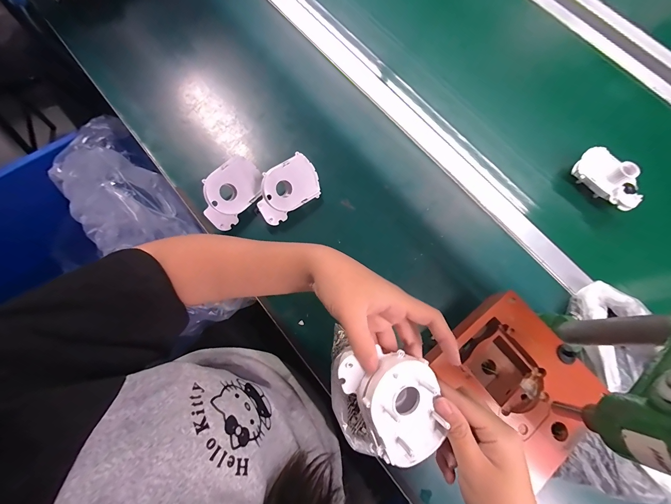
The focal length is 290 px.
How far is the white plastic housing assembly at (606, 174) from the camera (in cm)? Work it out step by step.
Edge pixels: (574, 163), (642, 199)
True size ≈ 11.8 cm
Size in pixels = √((642 - 574)² + (199 - 163)²) = 77 px
Depth = focal length · true size / size in pixels = 290 · 11.8 / 77 = 44.4 cm
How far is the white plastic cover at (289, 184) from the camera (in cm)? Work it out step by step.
Edge pixels: (257, 207), (315, 170)
True size ≈ 10.1 cm
Size in pixels = √((315 - 257)² + (207 - 170)²) = 69 px
Depth = focal length · true size / size in pixels = 290 · 10.1 / 69 = 42.4 cm
